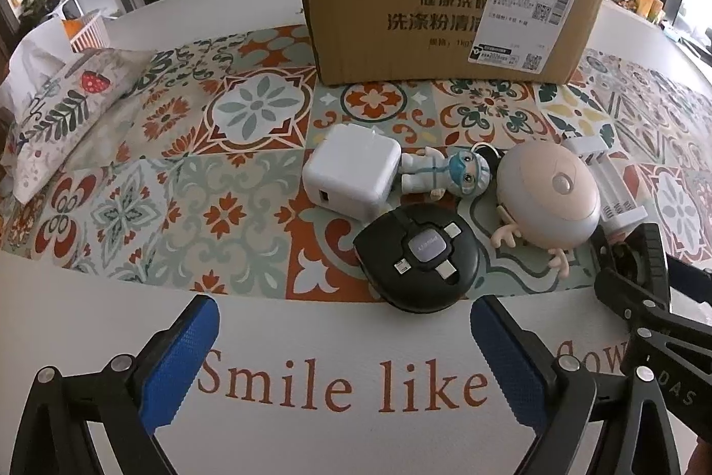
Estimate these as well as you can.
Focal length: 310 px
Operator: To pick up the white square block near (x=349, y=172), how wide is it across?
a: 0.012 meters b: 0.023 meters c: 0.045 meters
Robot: c
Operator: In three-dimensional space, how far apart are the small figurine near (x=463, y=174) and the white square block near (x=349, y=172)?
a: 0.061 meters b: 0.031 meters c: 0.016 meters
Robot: a
